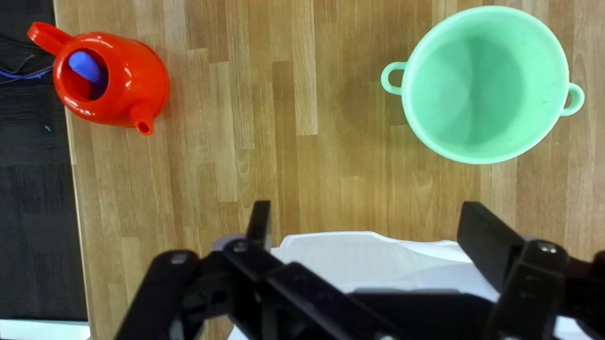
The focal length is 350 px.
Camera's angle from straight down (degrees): 10
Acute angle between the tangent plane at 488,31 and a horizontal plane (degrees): 76
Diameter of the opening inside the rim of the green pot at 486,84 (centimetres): 15
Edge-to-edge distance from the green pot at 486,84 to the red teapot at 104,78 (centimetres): 24
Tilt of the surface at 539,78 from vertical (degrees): 19
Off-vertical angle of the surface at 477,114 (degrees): 88
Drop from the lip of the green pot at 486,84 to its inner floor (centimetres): 6
